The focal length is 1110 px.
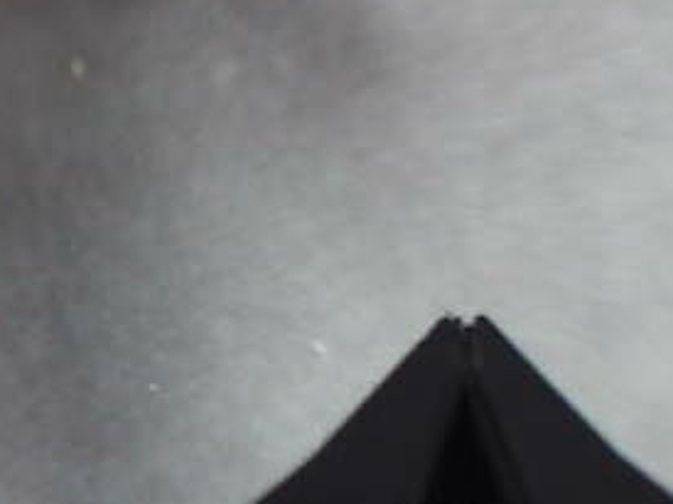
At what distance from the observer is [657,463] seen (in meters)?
0.298

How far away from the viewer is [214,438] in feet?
0.953

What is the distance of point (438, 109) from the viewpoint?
0.298m

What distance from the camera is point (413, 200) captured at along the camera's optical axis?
0.973 feet

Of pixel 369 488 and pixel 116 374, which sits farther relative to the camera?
pixel 116 374

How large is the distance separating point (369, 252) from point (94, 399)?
76 millimetres

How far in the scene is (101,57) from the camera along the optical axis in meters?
0.293

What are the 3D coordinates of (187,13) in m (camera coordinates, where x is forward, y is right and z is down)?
(0.295, -0.039, -0.063)

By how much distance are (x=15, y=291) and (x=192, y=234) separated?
1.73 inches

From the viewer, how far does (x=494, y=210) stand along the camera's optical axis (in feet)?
0.977

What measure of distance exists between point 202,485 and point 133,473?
1.7cm

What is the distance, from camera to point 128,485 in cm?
28.8

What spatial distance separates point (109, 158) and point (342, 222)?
61 mm

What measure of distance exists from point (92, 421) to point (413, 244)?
90mm

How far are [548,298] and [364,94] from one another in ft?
0.242

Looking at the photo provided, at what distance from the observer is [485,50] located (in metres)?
0.300

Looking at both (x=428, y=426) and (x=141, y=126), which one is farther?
(x=141, y=126)

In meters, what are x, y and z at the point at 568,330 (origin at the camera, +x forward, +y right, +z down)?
(0.298, 0.062, 0.021)

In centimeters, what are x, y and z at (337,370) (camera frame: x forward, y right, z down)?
(29.3, 0.1, 3.0)

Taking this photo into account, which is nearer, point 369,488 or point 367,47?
point 369,488

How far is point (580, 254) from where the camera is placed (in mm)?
299
